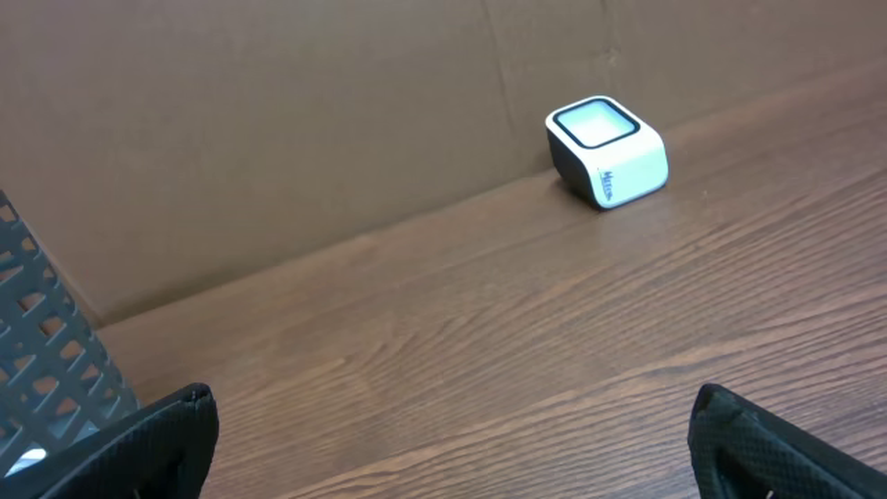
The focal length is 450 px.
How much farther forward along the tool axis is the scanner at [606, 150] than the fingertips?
about 40.2 cm
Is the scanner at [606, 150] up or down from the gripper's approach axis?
down
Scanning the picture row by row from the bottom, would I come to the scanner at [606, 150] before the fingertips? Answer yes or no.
no
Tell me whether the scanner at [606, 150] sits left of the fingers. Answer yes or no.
no
